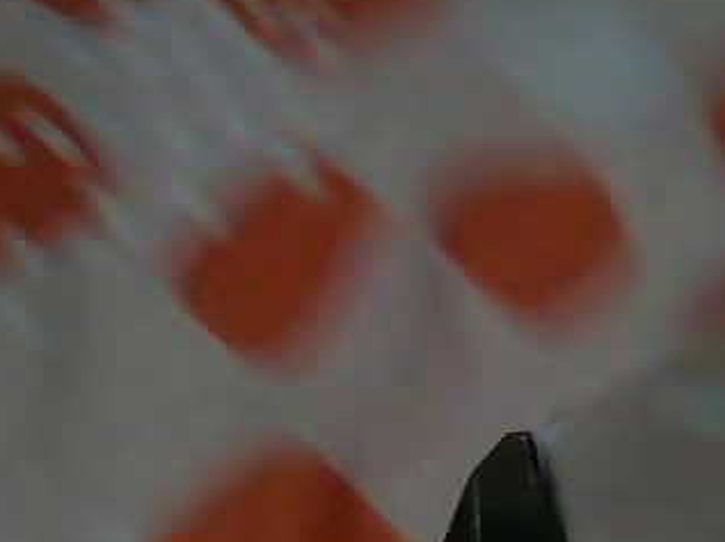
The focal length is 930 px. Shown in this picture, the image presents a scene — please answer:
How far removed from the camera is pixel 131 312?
0.681 ft

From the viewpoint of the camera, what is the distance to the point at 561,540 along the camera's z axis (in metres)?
0.077

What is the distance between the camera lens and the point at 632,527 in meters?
0.077

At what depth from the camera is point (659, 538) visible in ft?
0.249

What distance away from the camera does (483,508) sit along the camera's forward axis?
0.080 m

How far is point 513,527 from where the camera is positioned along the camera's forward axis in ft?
0.257

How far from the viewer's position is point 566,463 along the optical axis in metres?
0.086

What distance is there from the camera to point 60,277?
217 millimetres
